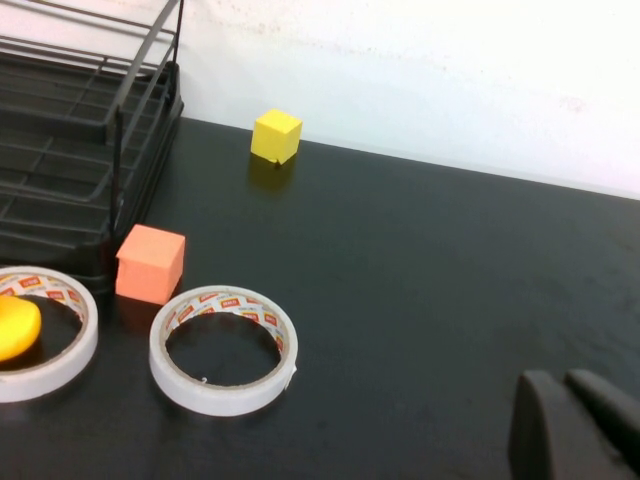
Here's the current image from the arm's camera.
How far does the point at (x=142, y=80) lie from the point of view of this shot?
The point at (x=142, y=80) sits about 622 millimeters away.
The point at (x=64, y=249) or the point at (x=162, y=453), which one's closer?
Looks like the point at (x=162, y=453).
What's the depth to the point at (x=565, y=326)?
It's roughly 501 millimeters from the lens.
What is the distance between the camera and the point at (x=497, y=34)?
Depth: 594 millimeters.
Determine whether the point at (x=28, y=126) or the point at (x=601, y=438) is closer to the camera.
The point at (x=601, y=438) is the nearer one.
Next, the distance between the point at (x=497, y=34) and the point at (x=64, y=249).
444 millimeters or so.
